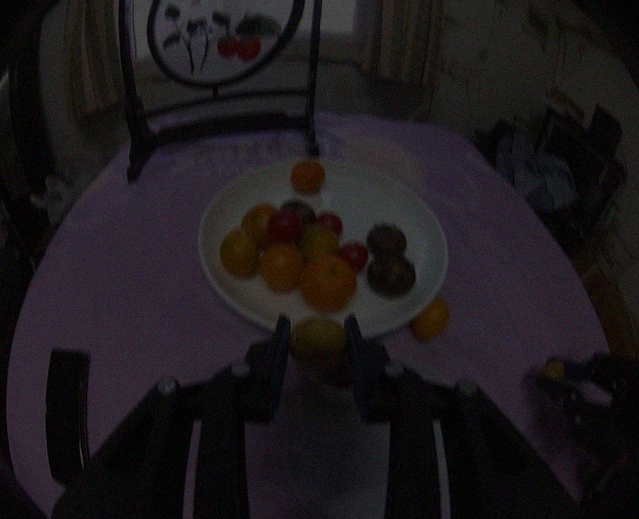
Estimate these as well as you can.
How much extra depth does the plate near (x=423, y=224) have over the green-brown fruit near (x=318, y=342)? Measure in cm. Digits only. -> 16.5
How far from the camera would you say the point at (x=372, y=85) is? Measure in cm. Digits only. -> 85.1
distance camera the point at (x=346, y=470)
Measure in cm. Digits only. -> 12.9
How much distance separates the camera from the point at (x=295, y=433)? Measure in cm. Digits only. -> 14.8
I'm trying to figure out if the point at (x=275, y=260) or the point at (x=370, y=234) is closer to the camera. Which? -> point at (x=275, y=260)
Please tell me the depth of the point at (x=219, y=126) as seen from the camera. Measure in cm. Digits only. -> 38.1
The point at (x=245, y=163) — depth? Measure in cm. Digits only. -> 35.0
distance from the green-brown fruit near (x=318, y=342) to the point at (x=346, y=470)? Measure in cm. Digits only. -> 12.1
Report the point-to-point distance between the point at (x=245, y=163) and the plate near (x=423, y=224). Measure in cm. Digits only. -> 27.3
